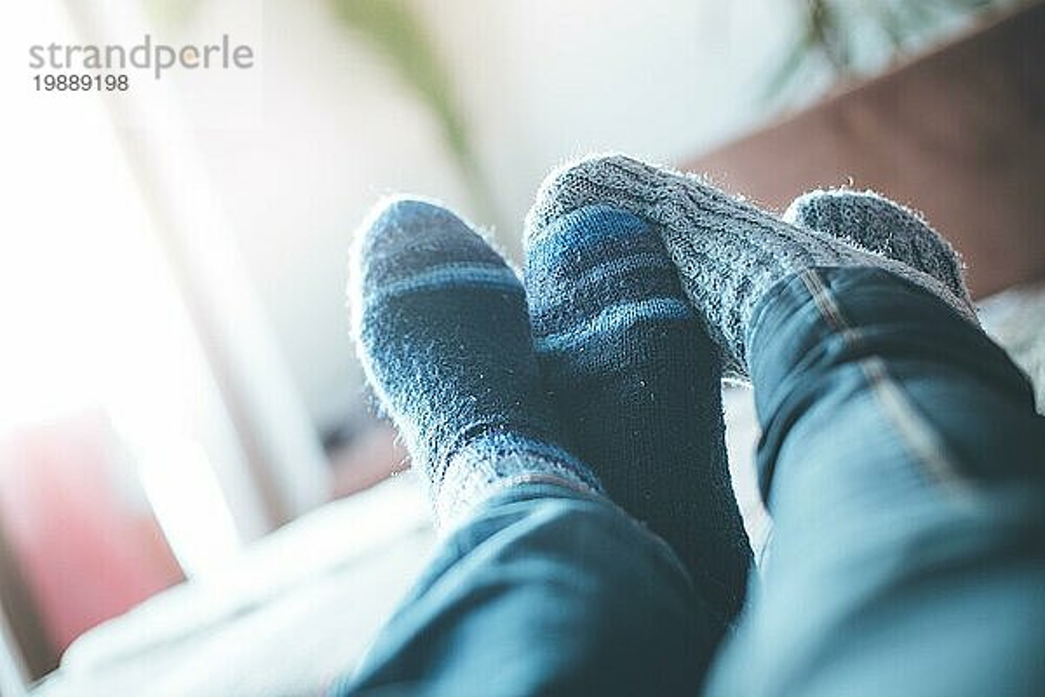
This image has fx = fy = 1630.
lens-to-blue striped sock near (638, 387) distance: 0.843 m.
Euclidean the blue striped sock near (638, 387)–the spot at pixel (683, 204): 0.127 m.
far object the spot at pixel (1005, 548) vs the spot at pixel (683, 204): The spot at pixel (683, 204).
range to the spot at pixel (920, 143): 1.129 m.
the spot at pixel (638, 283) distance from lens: 0.908 m.
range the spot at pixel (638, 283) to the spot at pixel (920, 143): 0.324 m.
